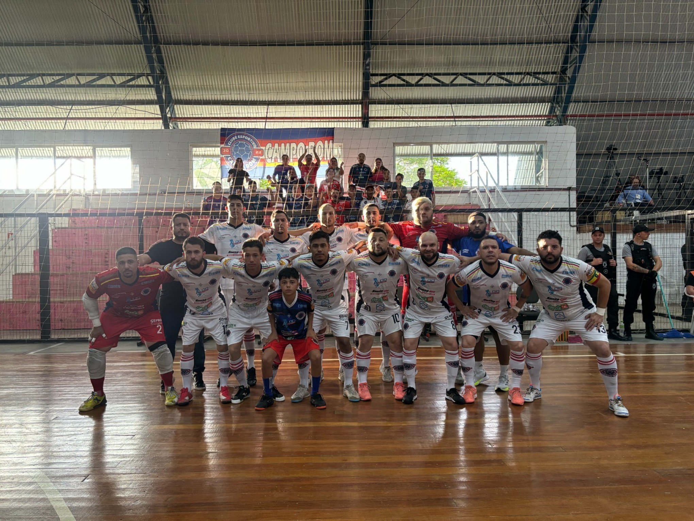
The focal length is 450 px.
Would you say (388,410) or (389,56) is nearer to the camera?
(388,410)

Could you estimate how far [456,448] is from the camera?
3686 mm

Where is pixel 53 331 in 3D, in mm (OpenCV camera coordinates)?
(-6319, 1520, 9766)

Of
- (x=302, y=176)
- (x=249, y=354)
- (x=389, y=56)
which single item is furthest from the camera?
(x=389, y=56)

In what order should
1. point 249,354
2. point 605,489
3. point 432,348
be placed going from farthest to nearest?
point 432,348 > point 249,354 > point 605,489

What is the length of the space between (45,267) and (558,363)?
979 cm

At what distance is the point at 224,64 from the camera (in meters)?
15.0

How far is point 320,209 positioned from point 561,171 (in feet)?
42.7

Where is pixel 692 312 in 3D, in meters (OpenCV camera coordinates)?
(7.12, 1.07, 9.35)

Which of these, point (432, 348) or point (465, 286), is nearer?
point (465, 286)

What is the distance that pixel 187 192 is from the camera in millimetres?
15227

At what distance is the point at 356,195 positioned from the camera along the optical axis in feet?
36.2

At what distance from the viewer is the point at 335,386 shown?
5.69 m

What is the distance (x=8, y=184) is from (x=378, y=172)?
43.4ft

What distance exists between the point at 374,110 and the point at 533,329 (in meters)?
12.9

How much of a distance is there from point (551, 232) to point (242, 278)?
3.37 metres

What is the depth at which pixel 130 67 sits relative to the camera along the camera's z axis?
50.1 feet

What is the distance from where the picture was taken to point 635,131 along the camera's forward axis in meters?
17.0

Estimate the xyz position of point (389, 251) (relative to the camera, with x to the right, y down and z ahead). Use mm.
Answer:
(471, -100, 5043)

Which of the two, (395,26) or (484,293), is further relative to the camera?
(395,26)

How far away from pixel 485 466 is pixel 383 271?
232 cm

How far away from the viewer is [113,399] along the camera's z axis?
5.27 meters

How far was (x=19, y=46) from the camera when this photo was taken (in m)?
14.5
